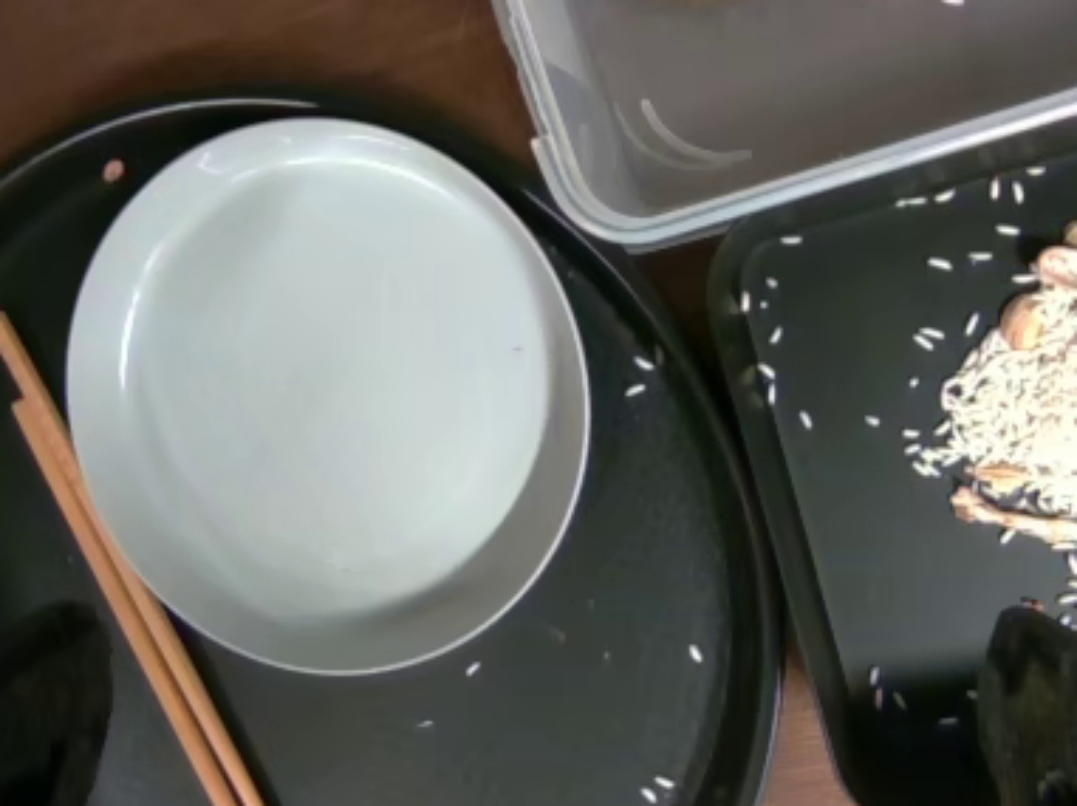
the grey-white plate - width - 18.3 cm.
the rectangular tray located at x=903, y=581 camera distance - 29.0 cm.
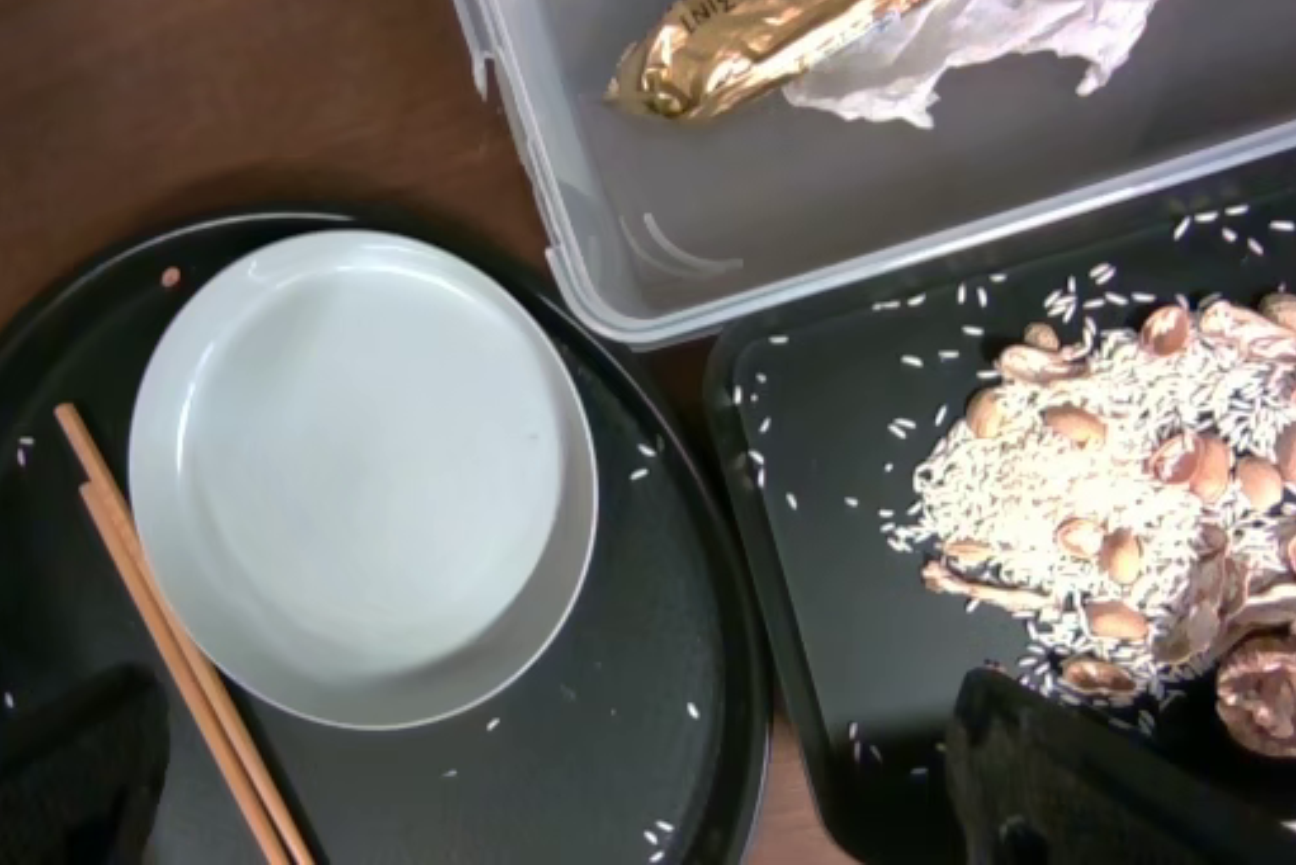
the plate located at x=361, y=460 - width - 18.2 cm.
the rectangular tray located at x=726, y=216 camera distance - 28.9 cm.
